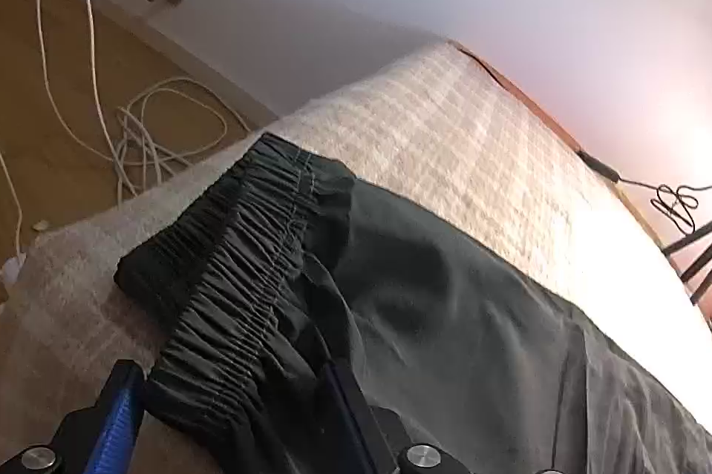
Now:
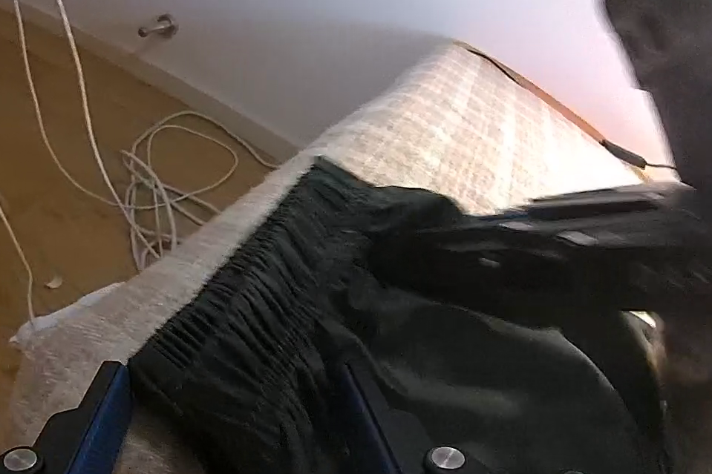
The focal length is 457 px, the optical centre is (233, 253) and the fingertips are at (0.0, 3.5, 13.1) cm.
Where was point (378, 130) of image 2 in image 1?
[355, 107]
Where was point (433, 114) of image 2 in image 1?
[411, 101]
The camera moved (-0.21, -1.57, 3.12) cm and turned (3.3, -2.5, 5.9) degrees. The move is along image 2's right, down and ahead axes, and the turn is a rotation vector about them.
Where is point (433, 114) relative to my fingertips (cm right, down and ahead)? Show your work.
Same point in image 1: (411, 101)
Lens distortion: too large to triangulate
Estimated depth ≈ 28.9 cm
Right of the camera ≈ 14.1 cm
Down from the camera ≈ -9.8 cm
Offset = (right, down, depth) − fingertips = (14.1, -9.8, 28.9) − (0.0, 3.5, 13.1) = (14.1, -13.3, 15.8) cm
If I closed now, would that point be between the fingertips? no
